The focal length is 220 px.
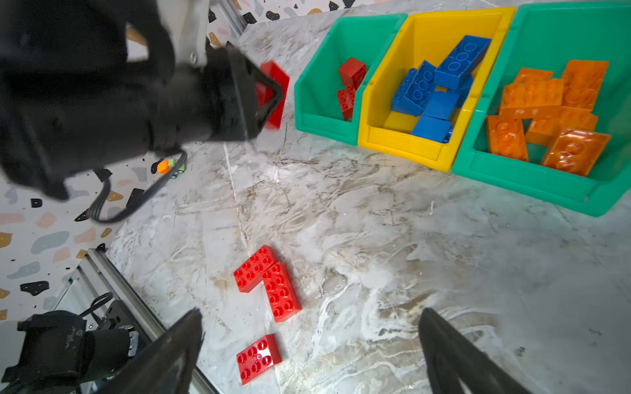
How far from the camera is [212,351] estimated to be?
12.43 inches

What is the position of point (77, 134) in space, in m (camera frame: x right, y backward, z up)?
(-0.116, -0.109, 0.028)

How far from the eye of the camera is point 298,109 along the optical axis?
360 mm

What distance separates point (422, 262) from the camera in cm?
25.5

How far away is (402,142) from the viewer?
0.907ft

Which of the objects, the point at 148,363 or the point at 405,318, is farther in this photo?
the point at 405,318

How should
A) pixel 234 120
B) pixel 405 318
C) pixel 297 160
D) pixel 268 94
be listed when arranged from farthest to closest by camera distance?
pixel 297 160, pixel 405 318, pixel 268 94, pixel 234 120

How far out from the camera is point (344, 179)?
13.31 inches

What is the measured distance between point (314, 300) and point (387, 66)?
0.995ft

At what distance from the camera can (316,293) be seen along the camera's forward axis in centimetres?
28.9

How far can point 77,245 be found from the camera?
0.531m

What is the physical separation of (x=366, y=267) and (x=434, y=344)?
0.198 meters

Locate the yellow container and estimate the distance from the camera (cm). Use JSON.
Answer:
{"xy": [400, 146], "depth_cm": 27.9}

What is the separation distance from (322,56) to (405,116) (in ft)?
0.532

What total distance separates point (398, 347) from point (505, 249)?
0.148 m

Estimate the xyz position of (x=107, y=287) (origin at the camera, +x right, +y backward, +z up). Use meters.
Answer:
(-0.427, -0.462, -0.179)

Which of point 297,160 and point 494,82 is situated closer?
point 494,82

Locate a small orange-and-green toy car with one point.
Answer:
(166, 166)

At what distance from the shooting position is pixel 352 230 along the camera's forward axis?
303mm
